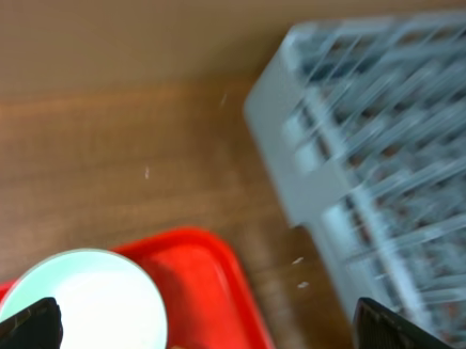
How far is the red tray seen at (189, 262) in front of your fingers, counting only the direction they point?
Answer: 19.1 centimeters
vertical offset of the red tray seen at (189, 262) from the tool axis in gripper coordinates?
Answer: down 12.7 centimeters
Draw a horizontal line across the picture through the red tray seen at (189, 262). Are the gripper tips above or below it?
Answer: below
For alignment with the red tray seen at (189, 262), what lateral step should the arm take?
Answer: left 1.9 centimeters
